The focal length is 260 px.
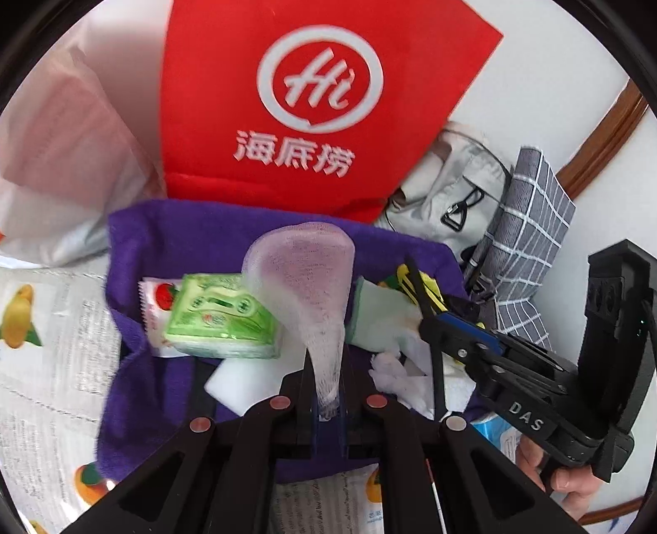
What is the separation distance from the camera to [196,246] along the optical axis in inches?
7.73

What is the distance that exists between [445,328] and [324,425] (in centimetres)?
11.6

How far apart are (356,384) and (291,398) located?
0.025 meters

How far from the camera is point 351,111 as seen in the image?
16.6cm

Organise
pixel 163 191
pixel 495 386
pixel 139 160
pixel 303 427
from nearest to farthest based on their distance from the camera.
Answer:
pixel 303 427, pixel 495 386, pixel 139 160, pixel 163 191

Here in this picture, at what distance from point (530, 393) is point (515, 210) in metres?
0.224

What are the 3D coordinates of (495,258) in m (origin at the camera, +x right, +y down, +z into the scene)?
(0.192, -0.013, 0.251)

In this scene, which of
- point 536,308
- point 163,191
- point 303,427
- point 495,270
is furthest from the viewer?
point 536,308

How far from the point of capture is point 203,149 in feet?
0.566

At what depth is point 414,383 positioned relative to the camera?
19.0 centimetres

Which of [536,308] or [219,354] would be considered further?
[536,308]

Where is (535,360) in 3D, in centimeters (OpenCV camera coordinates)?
(14.5, 6.1, 12.6)

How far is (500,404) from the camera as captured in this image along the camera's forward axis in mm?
89

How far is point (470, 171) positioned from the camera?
0.250 metres

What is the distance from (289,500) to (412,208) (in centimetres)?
33.2

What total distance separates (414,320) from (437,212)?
0.142 meters

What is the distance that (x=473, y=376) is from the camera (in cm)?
11.9

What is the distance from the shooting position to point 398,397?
191mm

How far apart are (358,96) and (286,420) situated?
0.195m

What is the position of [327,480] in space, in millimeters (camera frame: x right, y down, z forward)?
(0, 164, 147)

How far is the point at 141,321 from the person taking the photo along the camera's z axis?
0.136 metres

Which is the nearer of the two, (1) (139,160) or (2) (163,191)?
(1) (139,160)
